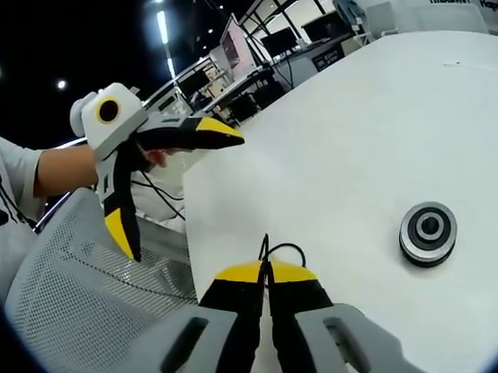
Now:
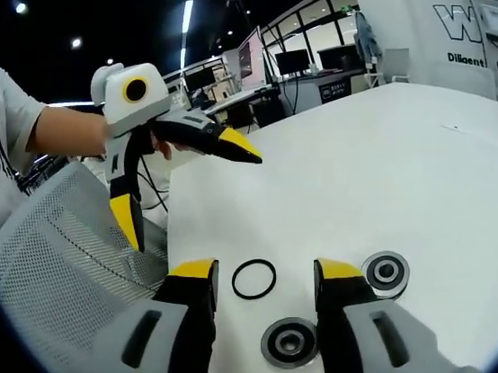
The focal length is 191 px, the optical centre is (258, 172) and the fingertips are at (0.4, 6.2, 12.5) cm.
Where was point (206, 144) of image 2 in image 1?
[189, 140]
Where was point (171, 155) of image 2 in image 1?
[165, 161]
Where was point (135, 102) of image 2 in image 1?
[111, 121]
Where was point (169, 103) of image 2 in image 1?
[148, 113]
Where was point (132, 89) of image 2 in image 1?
[105, 111]
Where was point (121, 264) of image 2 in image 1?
[155, 279]
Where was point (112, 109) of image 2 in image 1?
[93, 134]
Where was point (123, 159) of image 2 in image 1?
[112, 177]
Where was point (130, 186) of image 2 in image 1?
[123, 201]
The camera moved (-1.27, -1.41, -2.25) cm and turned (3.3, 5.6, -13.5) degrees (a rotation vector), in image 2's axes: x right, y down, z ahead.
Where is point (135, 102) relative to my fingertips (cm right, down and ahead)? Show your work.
Match in image 1: (111, 121)
Lens distortion: too large to triangulate
Depth by eye ≈ 15.3 cm
Right of the camera ≈ -12.4 cm
Down from the camera ≈ -7.0 cm
From the fingertips = (right, down, depth) − fingertips = (-12.4, -7.0, 15.3) − (0.4, 6.2, 12.5) = (-12.8, -13.2, 2.8) cm
Between the fingers? no
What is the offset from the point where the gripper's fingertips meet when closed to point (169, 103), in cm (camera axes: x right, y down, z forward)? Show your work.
Match in image 1: (148, 113)
Lens distortion: too large to triangulate
Depth by eye ≈ 19.0 cm
Right of the camera ≈ -10.1 cm
Down from the camera ≈ -7.7 cm
From the fingertips = (right, down, depth) − fingertips = (-10.1, -7.7, 19.0) − (0.4, 6.2, 12.5) = (-10.5, -13.9, 6.5) cm
Between the fingers? no
